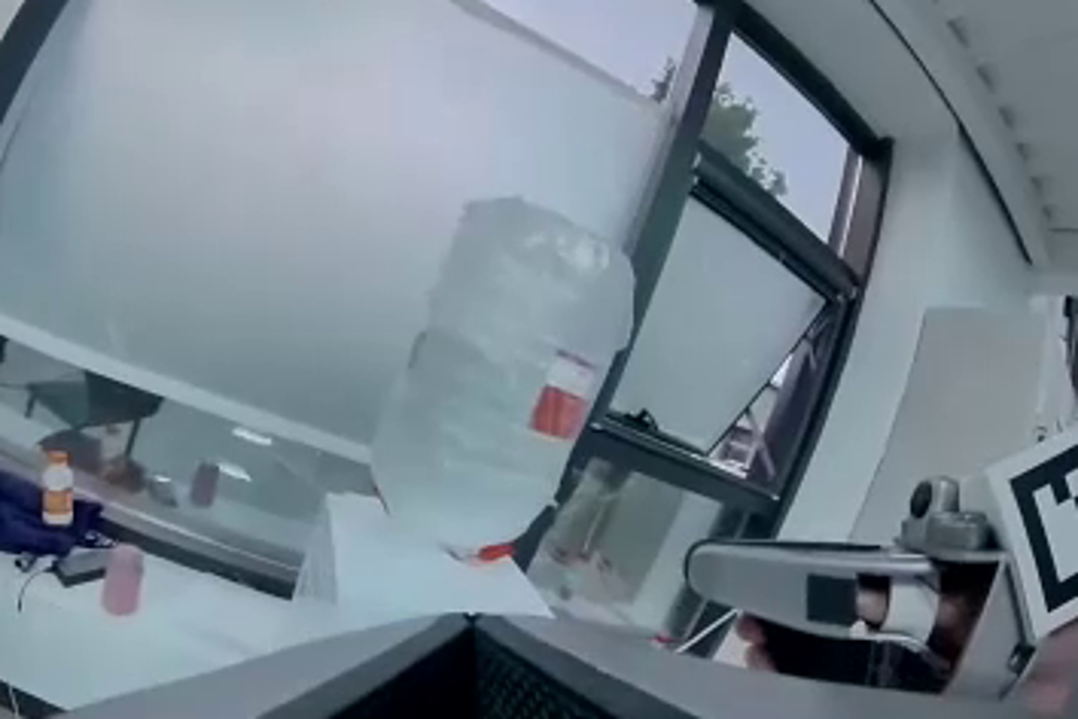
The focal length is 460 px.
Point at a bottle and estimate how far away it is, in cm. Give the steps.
Pixel: (503, 370)
Edge pixels: (437, 544), (567, 219)
Span in the image = √((567 − 437)² + (544 − 219)²) = 350 px
True span ≈ 42.7 cm
Distance from the camera = focal length × true span ÷ span in the image = 460 × 42.7 ÷ 350 = 56.1 cm
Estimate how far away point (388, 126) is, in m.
1.010
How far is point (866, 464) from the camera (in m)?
1.208
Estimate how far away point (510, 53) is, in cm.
105.0
